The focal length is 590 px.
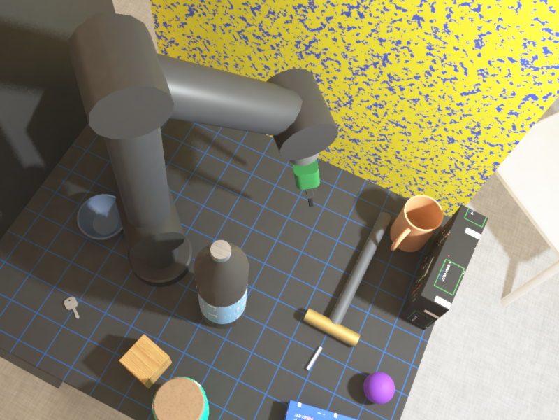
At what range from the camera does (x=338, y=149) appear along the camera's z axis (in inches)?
60.54

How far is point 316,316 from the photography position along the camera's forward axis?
1.13 metres

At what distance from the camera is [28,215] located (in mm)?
1203

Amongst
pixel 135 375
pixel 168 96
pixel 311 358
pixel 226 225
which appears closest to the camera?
pixel 168 96

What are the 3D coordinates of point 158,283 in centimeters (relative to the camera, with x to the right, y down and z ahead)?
(-23.2, 14.0, 113.4)

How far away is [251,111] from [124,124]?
0.19 m

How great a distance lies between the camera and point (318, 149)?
91.6 cm

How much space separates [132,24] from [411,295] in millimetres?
747

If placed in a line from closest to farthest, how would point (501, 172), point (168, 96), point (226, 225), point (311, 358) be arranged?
point (168, 96)
point (311, 358)
point (226, 225)
point (501, 172)

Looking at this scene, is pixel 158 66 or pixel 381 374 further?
pixel 381 374

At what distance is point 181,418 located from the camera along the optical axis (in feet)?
3.08

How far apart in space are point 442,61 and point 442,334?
118.1cm

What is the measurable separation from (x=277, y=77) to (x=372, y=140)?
60.5 cm

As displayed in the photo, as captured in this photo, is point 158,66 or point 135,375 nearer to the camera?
point 158,66

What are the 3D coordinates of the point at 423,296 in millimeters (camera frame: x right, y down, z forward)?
(252, 152, 1036)

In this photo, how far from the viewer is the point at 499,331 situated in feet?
6.74

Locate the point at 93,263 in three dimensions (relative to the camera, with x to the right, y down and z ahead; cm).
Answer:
(-37.0, 10.6, 117.0)

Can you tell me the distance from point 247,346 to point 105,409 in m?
0.95

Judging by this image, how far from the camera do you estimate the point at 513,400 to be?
1.96 metres

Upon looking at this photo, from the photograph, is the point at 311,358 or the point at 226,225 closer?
the point at 311,358

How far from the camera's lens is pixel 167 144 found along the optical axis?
4.254ft

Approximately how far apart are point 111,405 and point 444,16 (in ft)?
2.99

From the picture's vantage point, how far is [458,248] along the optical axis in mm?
1079
